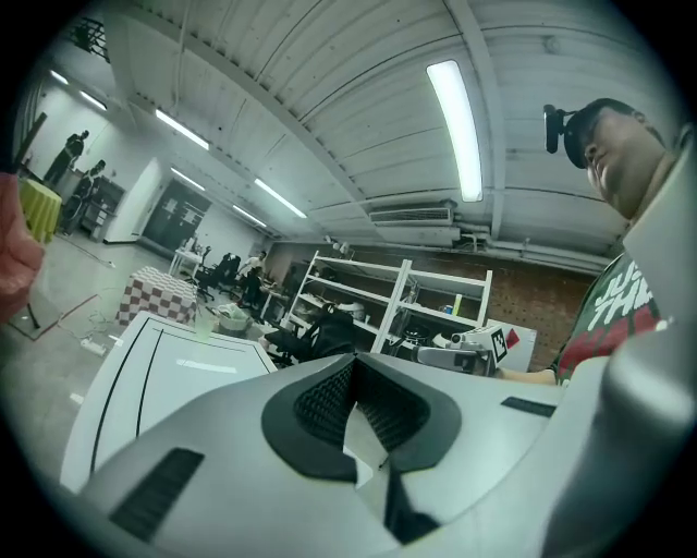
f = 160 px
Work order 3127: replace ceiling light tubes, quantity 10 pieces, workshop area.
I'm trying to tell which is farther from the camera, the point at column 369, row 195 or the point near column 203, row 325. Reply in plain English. In terms of distance to the camera, between the point at column 369, row 195 and the point near column 203, row 325 the larger belongs to the point at column 369, row 195.
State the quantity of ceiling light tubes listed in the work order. The work order lists 10 pieces.
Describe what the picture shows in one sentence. A fisheye view from a gripper shows a workshop-like room with white shelves, tables, lit ceiling lights and a person in a dark cap standing on the right.
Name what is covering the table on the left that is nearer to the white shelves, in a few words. A checkered cloth
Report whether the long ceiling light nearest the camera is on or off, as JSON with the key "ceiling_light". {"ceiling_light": "on"}
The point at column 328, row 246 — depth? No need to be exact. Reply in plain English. The depth of the point at column 328, row 246 is 437 cm.
